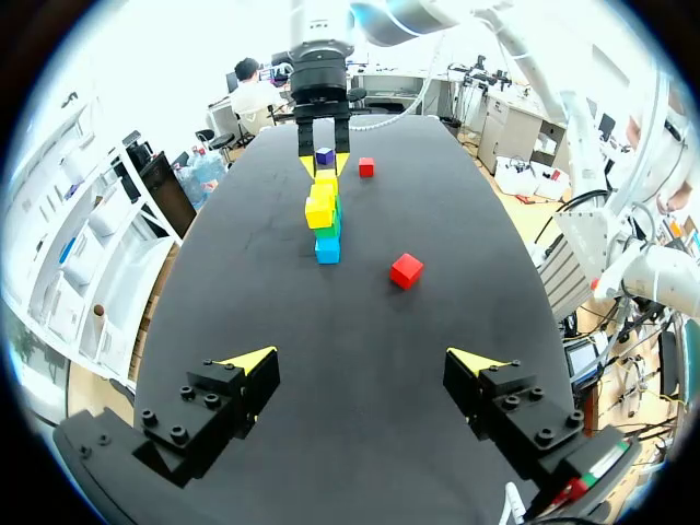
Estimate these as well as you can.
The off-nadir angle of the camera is 37°.
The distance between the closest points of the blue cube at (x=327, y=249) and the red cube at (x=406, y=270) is 7.3 centimetres.
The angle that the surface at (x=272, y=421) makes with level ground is 0°.
